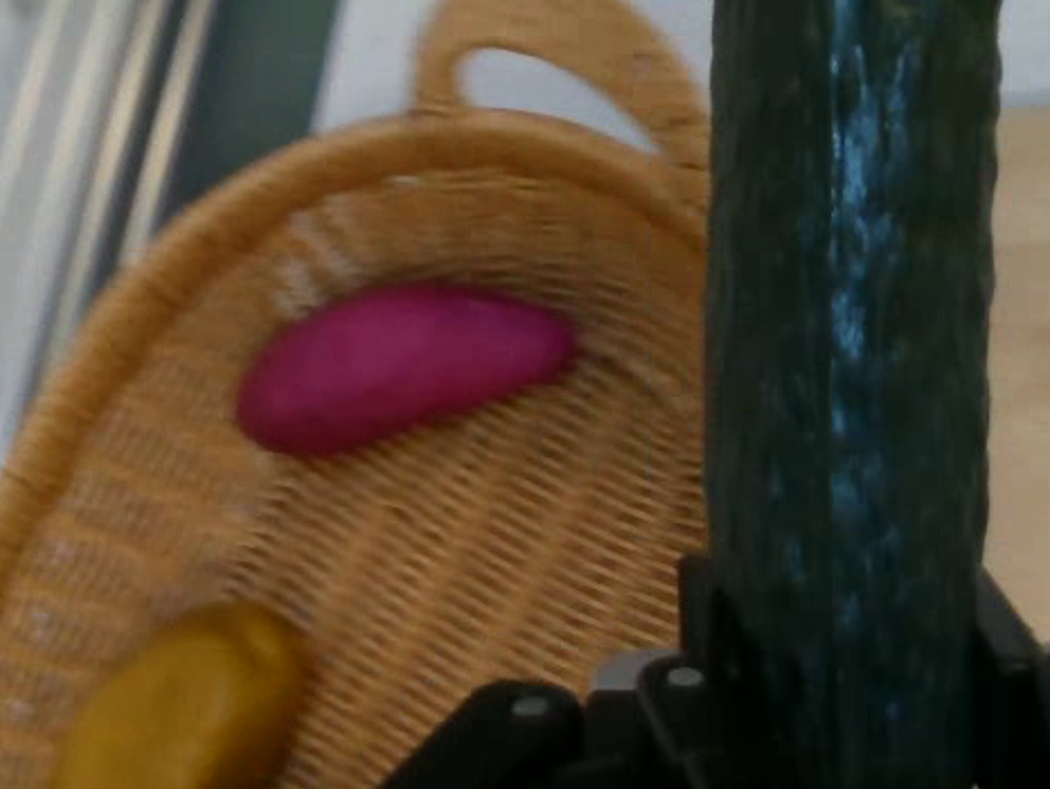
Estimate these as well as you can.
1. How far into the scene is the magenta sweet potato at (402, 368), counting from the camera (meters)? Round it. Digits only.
0.41
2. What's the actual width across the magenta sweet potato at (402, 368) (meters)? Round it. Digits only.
0.04
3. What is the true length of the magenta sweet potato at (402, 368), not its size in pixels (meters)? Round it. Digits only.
0.11
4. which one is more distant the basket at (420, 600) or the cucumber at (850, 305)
basket
